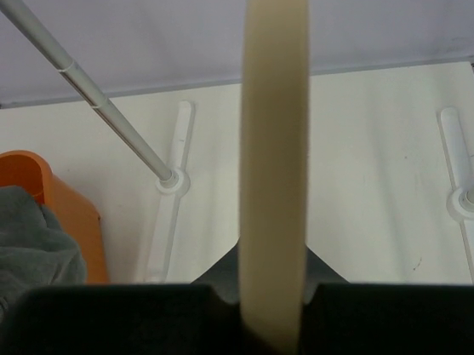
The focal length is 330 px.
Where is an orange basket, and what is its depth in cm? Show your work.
Position in the image: (23, 168)
Edge pixels: (8, 152), (105, 260)
Size in the image = √((105 − 8)² + (260 − 152)²) = 145 px
Actual size ≈ 22.5 cm
Distance from the camera = focal length × actual size / size in the image = 330 × 22.5 / 145 = 51.2 cm
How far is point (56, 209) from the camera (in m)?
0.472
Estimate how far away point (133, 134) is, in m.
0.477
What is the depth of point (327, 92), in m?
0.685
